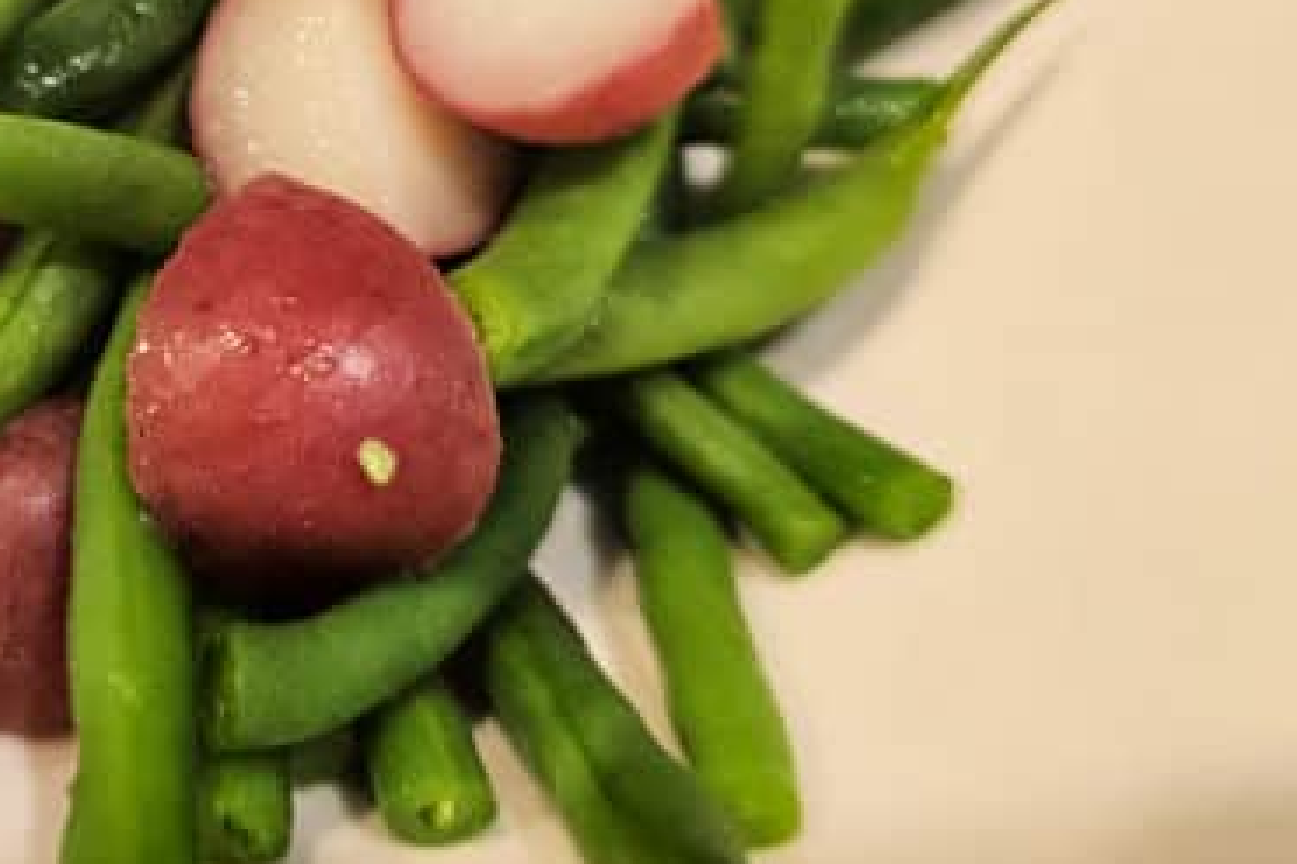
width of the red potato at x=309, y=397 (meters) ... 0.035
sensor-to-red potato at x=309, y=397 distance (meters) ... 0.297
